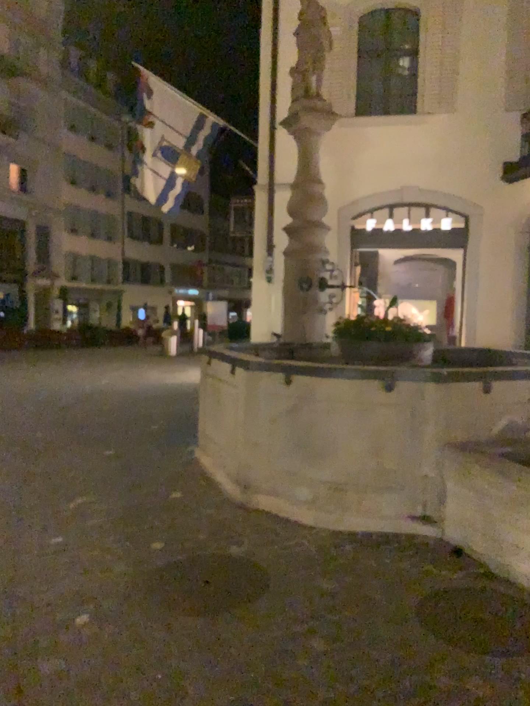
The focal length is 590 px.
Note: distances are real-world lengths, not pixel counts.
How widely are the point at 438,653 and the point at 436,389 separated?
1.75 m

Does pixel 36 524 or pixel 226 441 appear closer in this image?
pixel 36 524

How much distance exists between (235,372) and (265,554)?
4.93 ft

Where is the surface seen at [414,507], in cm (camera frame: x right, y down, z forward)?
(101, 109, 400)

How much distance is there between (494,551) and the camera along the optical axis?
3.42 meters

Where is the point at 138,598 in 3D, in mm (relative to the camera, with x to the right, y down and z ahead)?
(-665, 1340, 3139)

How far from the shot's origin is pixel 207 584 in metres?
3.27

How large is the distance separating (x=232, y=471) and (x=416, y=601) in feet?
6.28

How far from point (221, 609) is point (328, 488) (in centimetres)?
135

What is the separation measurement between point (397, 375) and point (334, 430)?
0.58 metres

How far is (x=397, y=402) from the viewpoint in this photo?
13.1ft

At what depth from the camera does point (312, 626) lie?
2.86m

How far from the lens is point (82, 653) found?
2.68m

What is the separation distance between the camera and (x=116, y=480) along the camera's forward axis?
4.92 m

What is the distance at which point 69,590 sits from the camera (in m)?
3.26

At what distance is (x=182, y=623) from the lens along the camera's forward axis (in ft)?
9.50

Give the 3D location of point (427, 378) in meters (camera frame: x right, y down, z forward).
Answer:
(1.10, 0.22, 3.98)

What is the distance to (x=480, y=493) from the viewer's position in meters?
3.50

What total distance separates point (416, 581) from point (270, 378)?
5.75 ft
